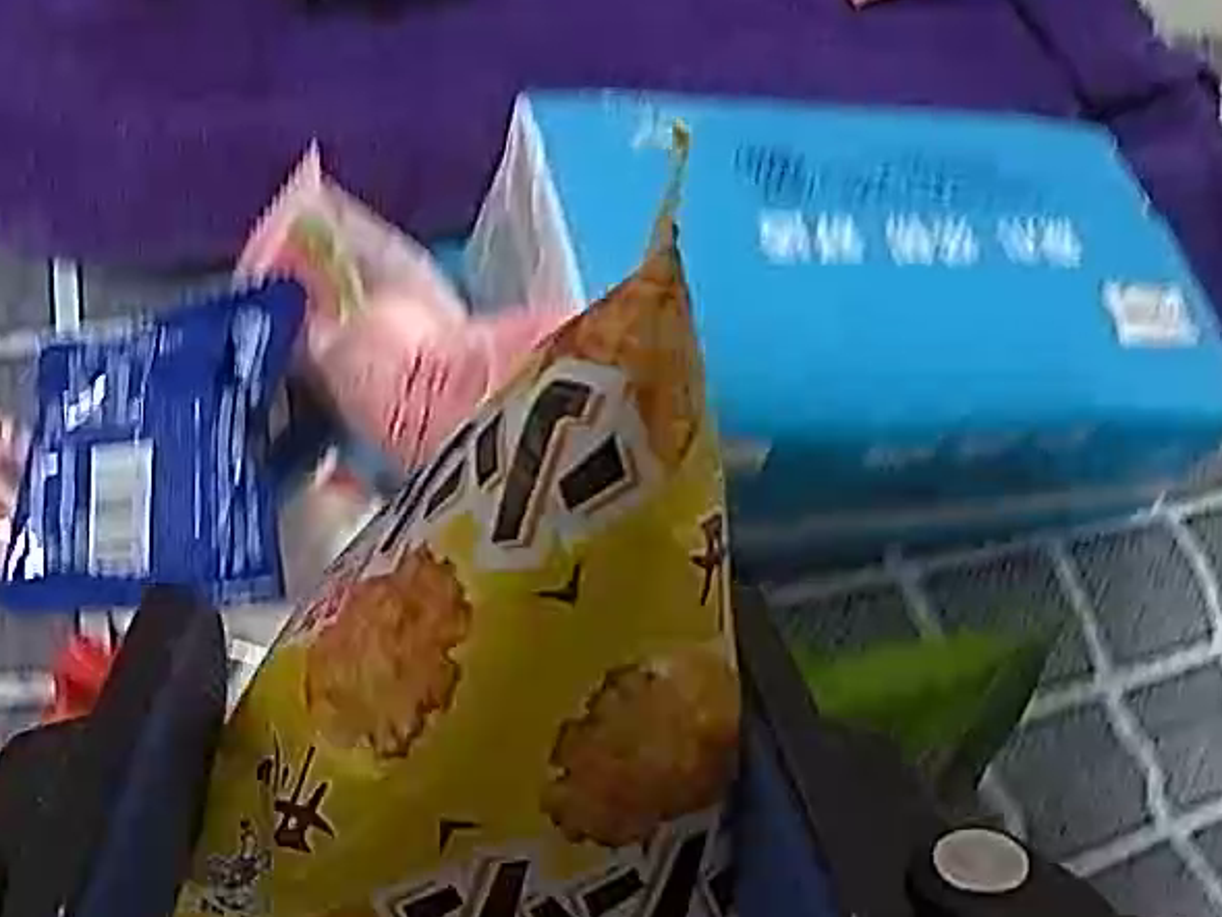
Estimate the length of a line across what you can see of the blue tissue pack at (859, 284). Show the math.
Physical size ≈ 9.5 cm
Edge pixels: (843, 557), (870, 109)
Size in the image = √((870 - 843)² + (557 - 109)²) = 449 px
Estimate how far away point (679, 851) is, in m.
0.089
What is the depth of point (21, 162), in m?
0.260
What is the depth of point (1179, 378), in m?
0.238
